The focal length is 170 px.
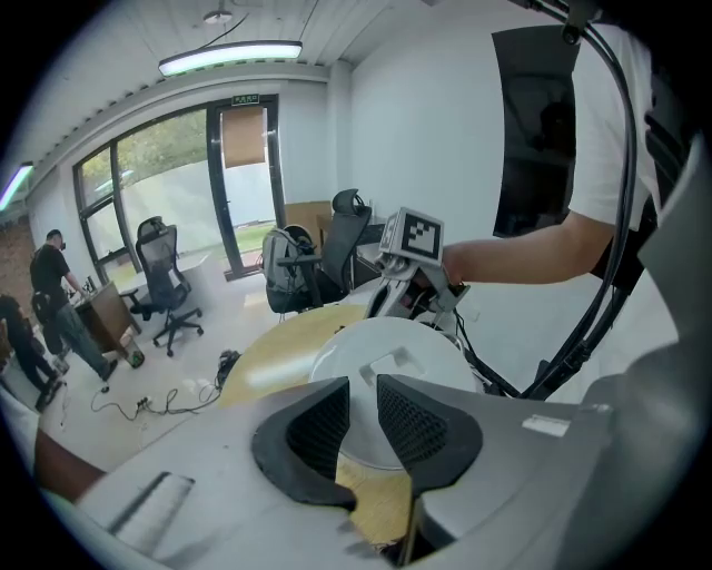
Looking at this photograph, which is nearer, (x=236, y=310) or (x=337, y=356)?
(x=337, y=356)

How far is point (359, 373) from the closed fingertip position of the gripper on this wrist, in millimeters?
19

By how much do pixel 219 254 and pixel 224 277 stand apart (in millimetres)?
339

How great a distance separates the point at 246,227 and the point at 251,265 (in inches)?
22.35

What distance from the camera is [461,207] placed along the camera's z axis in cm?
86.4

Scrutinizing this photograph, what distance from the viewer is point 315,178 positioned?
192.8 cm

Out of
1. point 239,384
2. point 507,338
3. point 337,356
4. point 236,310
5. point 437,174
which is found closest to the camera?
point 337,356

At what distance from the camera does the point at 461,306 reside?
104.4 centimetres

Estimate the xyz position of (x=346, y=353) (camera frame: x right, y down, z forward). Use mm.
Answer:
(-11, 55, 131)

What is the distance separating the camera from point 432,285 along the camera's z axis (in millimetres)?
214

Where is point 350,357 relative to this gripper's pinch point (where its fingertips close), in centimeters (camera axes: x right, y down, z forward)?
(-1.5, 0.4, 1.8)

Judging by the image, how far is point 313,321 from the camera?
51.2cm

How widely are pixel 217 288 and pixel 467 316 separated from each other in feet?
8.545

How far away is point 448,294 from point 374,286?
94.7 cm

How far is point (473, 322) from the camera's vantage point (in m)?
0.979

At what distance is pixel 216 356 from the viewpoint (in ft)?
3.448

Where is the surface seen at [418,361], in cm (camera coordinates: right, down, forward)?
(4.8, 6.1, 12.5)

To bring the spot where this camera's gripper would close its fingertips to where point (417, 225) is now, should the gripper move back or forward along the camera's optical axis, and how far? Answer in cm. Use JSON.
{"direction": "forward", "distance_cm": 8.5}

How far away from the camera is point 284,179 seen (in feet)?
5.905

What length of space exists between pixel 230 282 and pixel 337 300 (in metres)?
1.968

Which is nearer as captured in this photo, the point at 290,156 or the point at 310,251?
the point at 310,251

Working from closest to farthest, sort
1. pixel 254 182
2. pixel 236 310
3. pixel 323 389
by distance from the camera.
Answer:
pixel 323 389 < pixel 236 310 < pixel 254 182

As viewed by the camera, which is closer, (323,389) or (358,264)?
(323,389)

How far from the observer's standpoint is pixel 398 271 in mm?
222

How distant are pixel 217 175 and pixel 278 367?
253.1 centimetres

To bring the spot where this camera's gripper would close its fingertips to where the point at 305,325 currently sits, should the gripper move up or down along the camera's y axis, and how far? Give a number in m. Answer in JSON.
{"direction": "down", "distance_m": 0.068}

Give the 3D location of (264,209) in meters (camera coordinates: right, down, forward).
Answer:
(-1.321, -1.055, 2.027)
